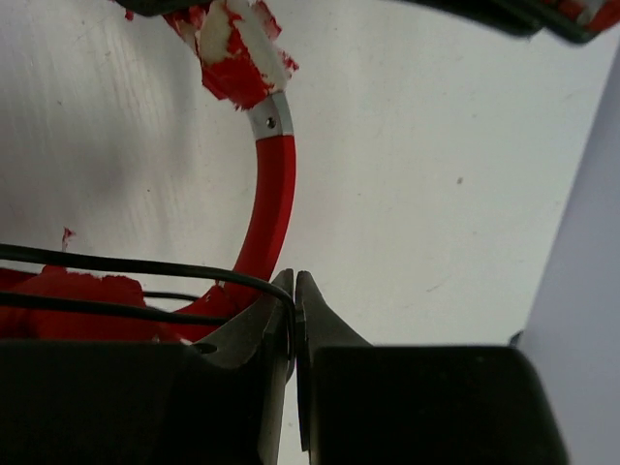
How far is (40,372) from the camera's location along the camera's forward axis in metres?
0.033

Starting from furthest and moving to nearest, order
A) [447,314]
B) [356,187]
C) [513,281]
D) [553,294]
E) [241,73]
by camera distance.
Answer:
[553,294], [513,281], [447,314], [356,187], [241,73]

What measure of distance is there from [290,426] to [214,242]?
0.644ft

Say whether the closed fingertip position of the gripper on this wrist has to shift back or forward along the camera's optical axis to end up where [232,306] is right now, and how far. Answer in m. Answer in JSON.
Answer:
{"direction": "back", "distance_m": 0.020}

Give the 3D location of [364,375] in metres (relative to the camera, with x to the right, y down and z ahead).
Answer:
(0.006, 0.015, 0.041)

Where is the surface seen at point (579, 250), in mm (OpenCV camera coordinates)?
(341, 15, 474)

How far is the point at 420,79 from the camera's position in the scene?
25.2 centimetres

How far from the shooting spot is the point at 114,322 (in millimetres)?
118

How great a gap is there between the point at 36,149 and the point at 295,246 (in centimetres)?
15.0

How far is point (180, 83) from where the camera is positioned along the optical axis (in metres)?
0.181

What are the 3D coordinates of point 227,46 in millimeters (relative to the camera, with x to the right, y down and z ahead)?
(-26, -59, 116)

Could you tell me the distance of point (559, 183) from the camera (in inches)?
15.67

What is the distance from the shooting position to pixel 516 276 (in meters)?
0.432

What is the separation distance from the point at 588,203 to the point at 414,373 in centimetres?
53.3

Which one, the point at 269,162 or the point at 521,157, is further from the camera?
the point at 521,157

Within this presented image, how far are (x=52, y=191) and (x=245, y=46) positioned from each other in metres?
0.118

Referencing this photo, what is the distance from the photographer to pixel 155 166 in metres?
0.190

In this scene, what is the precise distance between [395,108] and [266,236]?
0.532ft

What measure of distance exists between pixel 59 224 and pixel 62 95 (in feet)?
0.193

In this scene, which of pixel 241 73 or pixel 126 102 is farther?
pixel 126 102

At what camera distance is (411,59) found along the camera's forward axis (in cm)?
24.2

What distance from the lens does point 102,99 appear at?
6.59 inches

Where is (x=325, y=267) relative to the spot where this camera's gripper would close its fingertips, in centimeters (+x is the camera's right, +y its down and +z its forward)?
(1.7, 0.5, 12.7)

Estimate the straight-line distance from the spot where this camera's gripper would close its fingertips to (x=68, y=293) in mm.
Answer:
77

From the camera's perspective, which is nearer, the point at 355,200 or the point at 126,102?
the point at 126,102

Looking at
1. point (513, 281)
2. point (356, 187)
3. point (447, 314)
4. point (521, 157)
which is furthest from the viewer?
point (513, 281)

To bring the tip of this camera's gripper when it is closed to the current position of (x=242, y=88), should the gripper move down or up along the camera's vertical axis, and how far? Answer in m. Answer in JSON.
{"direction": "up", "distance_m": 0.065}
